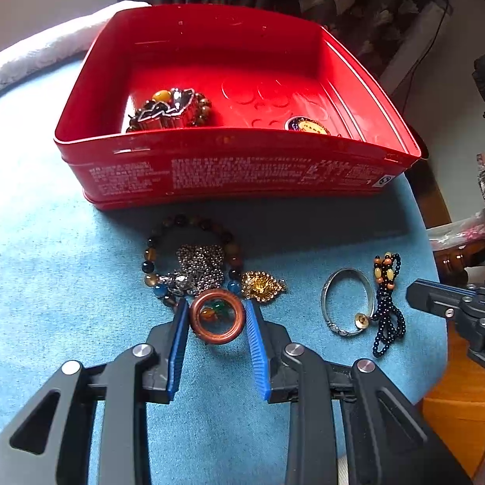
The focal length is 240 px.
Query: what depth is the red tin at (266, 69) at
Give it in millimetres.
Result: I'd estimate 229 mm.
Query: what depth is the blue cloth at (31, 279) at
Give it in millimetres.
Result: I'd estimate 128 mm.
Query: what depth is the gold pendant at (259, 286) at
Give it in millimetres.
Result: I'd estimate 143 mm.
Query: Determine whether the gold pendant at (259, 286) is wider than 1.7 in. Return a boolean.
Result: false
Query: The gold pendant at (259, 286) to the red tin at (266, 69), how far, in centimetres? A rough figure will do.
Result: They're about 25 cm apart.
